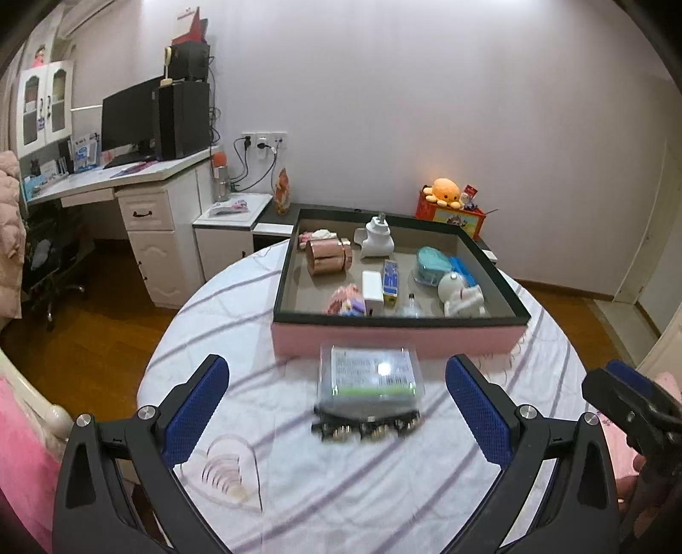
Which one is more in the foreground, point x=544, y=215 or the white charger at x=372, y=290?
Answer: white charger at x=372, y=290
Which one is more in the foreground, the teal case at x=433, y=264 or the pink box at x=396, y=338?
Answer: pink box
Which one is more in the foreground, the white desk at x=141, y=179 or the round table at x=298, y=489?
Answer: round table
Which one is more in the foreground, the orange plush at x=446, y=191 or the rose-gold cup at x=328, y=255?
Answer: rose-gold cup
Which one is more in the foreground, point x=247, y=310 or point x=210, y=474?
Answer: point x=210, y=474
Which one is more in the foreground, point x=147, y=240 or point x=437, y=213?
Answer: point x=147, y=240
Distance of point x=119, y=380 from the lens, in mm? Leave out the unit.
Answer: 823
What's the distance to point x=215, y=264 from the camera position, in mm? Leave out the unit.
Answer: 1208
